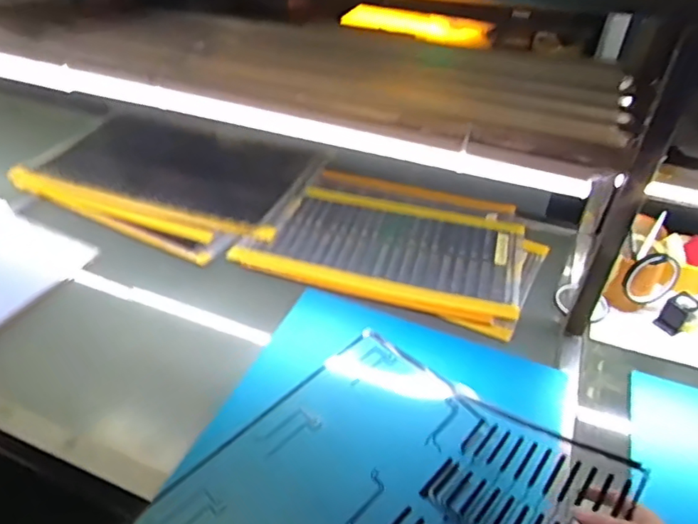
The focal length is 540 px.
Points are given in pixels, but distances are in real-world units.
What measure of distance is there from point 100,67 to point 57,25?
298 mm

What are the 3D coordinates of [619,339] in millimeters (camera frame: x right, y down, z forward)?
(443, 127, 905)

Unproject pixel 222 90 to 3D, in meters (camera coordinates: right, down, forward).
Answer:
(-0.214, -0.290, 0.913)

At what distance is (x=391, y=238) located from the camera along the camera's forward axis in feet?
3.591

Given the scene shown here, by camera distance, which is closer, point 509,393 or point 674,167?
point 674,167

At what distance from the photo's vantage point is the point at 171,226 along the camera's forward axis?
1112 millimetres

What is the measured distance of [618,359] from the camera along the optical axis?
2.924 ft

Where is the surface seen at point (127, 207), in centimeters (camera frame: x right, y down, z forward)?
(-47.7, -11.7, 115.3)

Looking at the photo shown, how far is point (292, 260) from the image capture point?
3.349 ft

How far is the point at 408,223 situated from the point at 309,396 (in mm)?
493

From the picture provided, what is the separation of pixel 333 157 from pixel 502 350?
64.2 centimetres

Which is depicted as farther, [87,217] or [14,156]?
[14,156]

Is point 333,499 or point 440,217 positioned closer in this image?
point 333,499

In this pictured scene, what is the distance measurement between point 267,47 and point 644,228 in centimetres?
78.1

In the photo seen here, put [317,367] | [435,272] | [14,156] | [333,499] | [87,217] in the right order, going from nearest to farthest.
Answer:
[333,499]
[317,367]
[435,272]
[87,217]
[14,156]

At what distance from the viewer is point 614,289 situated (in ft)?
3.019

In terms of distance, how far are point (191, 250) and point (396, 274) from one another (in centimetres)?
39.4

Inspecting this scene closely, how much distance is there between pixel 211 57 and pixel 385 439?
0.720 meters

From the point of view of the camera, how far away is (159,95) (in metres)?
0.931

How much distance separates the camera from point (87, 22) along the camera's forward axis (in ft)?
3.791

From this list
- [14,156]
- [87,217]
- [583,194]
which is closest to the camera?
[583,194]

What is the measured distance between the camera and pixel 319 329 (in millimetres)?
926

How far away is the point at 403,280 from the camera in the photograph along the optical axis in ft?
3.315
